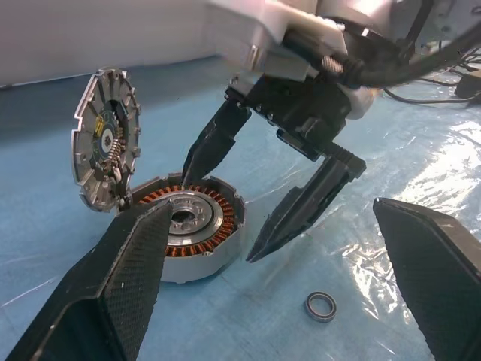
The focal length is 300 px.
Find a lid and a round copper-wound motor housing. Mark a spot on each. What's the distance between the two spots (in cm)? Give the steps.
Lid: pixel (106, 150), depth ≈ 18.2 cm
Round copper-wound motor housing: pixel (206, 233), depth ≈ 20.6 cm
Difference across the image ≈ 8.2 cm
Depth difference = 20.6 - 18.2 = 2.4 cm
Distance = √(difference across the image² + depth difference²) = √(8.2² + 2.4²) = 8.5 cm
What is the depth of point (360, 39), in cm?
16.5
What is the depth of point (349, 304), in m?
0.200
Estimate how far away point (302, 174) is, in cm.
33.4
